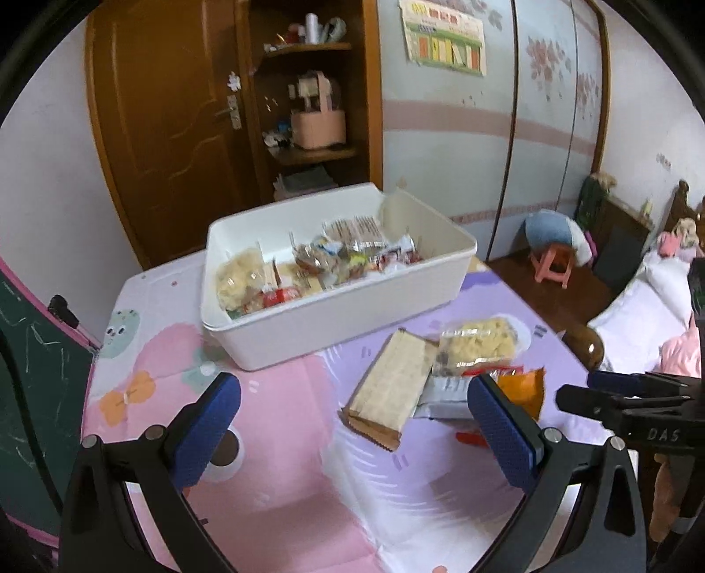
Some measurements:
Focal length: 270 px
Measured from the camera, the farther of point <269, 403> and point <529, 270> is point <529, 270>.
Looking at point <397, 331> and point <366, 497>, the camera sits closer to point <366, 497>.
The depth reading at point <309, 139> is 891 mm.
